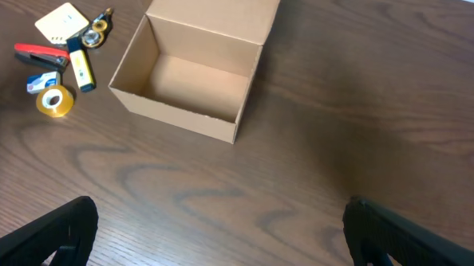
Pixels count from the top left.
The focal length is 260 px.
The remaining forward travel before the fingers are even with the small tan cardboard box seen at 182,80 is 393 millimeters.
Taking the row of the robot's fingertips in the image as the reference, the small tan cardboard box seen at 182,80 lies above it.
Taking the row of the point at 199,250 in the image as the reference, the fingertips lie above it.
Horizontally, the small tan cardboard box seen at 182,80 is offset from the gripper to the left.
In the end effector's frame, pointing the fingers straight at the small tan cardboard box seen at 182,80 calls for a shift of 65 millimeters to the left and 58 millimeters down.
